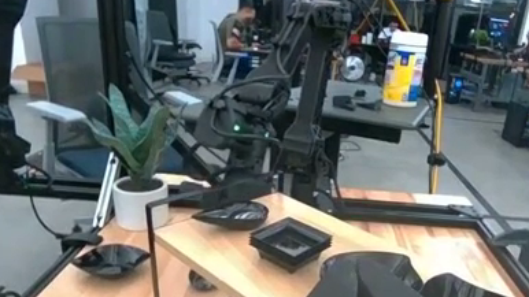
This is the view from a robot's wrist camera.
left or right of the jaws: the square black plate @ (x=288, y=241)
Should be left.
how much further does the gripper need to advance to be level with the square black plate @ (x=288, y=241)
I need it in inches.
12.7 in forward.
